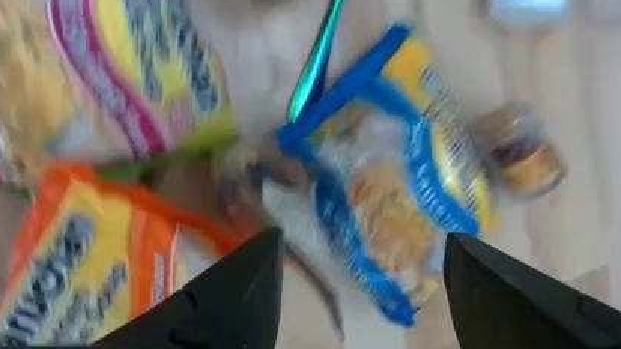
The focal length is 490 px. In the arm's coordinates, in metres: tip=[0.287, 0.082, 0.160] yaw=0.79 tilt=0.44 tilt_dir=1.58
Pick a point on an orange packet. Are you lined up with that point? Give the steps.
Orange packet: pixel (80, 271)
Spot straight below the gripper: (245, 184)
Error right in the picture ≈ -0.079 m
Error up in the picture ≈ -0.033 m
Picture right, in the arm's axes = (cos(yaw), sin(yaw)) = (cos(0.79), sin(0.79)) = (0.704, 0.710)
Picture up, in the arm's axes = (-sin(yaw), cos(yaw)) = (-0.710, 0.704)
Move = error right × picture right + error up × picture up = -0.079 × (0.704, 0.710) + (-0.033) × (-0.710, 0.704) = (-0.032, -0.079) m
Goal = tip + move = (0.287, 0.082) + (-0.032, -0.079) = (0.255, 0.003) m
Length of the move = √((-0.032)² + (-0.079)²) = 0.085 m
Lined up (within 0.02 m)? 0.085 ≥ 0.02, so no
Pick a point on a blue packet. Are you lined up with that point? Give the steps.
Blue packet: pixel (403, 203)
Spot straight below the gripper: (245, 184)
Error right in the picture ≈ 0.075 m
Error up in the picture ≈ -0.009 m
Picture right, in the arm's axes = (cos(yaw), sin(yaw)) = (cos(0.79), sin(0.79)) = (0.704, 0.710)
Picture up, in the arm's axes = (-sin(yaw), cos(yaw)) = (-0.710, 0.704)
Move = error right × picture right + error up × picture up = 0.075 × (0.704, 0.710) + (-0.009) × (-0.710, 0.704) = (0.059, 0.047) m
Goal = tip + move = (0.287, 0.082) + (0.059, 0.047) = (0.346, 0.129) m
Length of the move = √(0.059² + 0.047²) = 0.075 m
Lined up (within 0.02 m)? 0.075 ≥ 0.02, so no
